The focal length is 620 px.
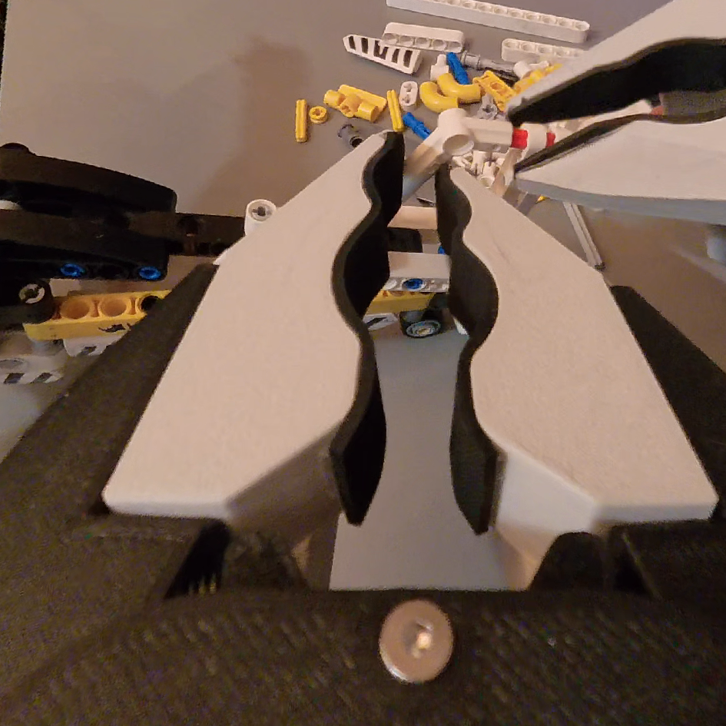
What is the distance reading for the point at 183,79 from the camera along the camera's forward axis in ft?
0.90

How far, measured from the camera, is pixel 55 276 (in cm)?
14.8

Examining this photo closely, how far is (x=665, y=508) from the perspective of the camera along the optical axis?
0.07 metres

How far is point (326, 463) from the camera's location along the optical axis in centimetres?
7.4

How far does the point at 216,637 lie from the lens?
5.9cm

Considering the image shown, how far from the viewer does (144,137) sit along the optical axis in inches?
10.32

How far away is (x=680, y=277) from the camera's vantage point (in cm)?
20.7

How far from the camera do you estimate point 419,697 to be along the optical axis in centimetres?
5.4

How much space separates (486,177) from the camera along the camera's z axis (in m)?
0.15
